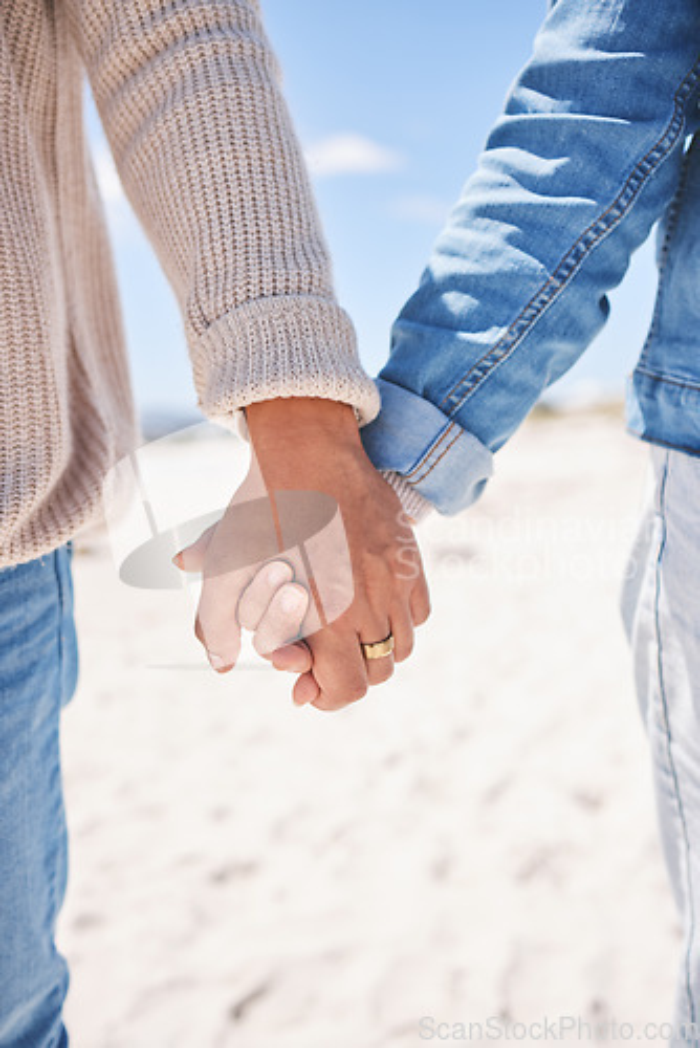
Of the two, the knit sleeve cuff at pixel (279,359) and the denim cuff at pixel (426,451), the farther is the denim cuff.
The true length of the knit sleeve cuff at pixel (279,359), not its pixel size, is 3.8 inches.
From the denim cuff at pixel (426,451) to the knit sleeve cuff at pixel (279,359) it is 6.2 inches.
